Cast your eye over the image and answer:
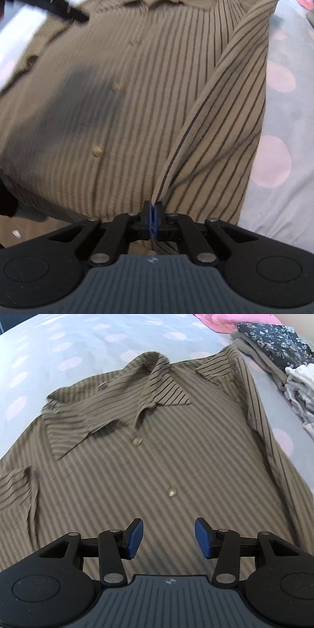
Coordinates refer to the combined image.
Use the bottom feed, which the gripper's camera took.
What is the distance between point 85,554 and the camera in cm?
8.9

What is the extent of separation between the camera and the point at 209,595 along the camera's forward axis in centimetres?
4.9

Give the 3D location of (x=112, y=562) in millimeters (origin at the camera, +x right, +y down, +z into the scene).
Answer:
(-19, 37, 70)

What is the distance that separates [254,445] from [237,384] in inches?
5.80

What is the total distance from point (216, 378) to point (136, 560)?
0.393 metres

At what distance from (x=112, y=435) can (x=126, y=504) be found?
120 millimetres

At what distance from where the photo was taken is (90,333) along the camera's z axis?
50.4 centimetres

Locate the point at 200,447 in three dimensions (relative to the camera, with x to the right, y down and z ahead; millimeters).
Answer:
(70, -38, 299)

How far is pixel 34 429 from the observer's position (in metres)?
0.300

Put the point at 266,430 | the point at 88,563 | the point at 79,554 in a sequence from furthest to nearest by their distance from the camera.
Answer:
the point at 266,430, the point at 88,563, the point at 79,554

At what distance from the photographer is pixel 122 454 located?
0.289 m

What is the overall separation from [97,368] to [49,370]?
15.4 centimetres

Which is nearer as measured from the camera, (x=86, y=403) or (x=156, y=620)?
(x=156, y=620)

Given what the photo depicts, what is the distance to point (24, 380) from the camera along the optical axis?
39.2 cm

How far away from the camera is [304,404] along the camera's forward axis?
330 mm

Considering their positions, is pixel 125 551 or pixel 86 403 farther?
pixel 86 403

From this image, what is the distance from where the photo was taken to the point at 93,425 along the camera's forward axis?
0.298 metres
